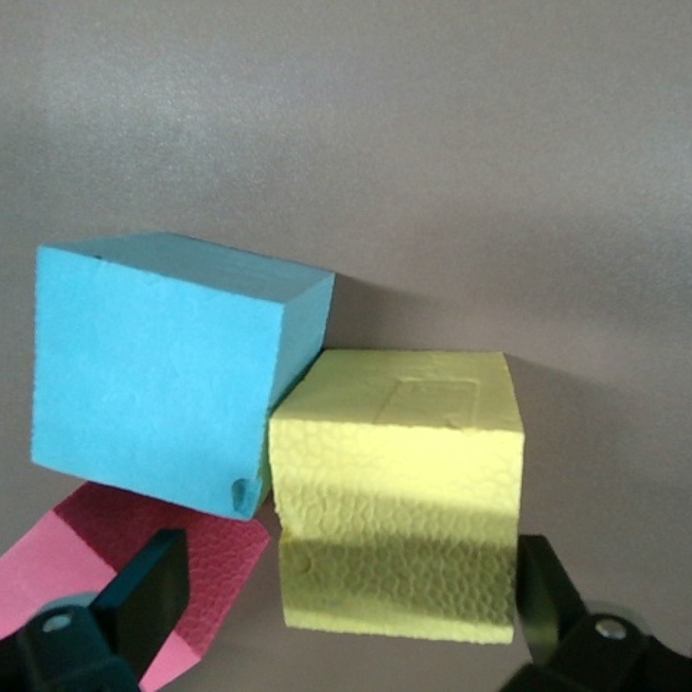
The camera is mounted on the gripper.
### What is the fingertip distance to the light blue block in inches? Leave out the unit.
3.3

### How long is a straight line from the fingertips to the yellow foam cube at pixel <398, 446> in inches? Leave out the unit.
2.2

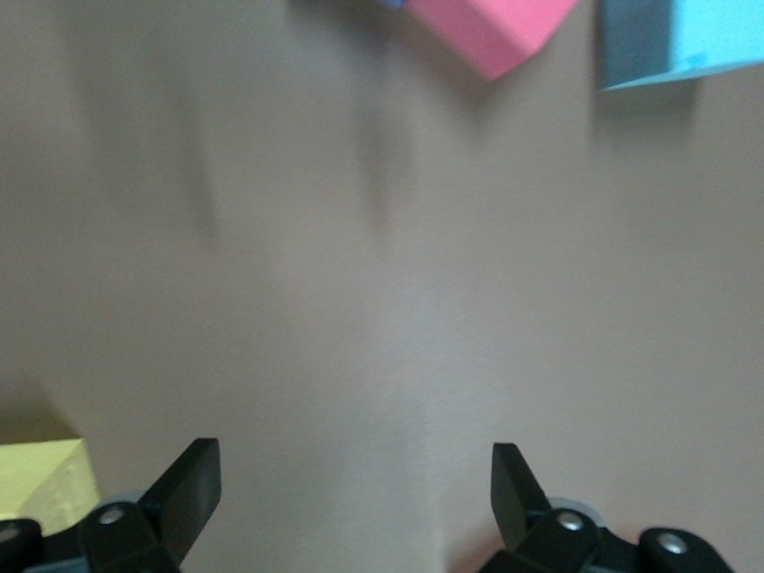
### What is the fingertip distance to the yellow block at pixel <49, 486> in inches? Leave out the unit.
8.1

### How long is a straight line from the fingertips to the blue block at pixel <657, 41> in inches? Leave out the unit.
8.8

